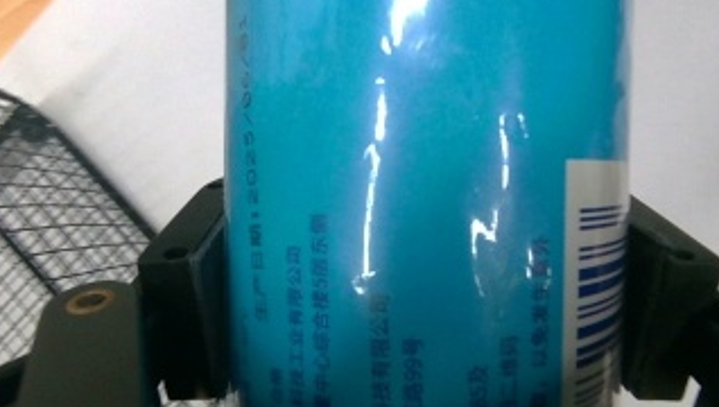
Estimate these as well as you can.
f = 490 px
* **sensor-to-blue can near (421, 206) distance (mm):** 62
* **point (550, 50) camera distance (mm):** 63
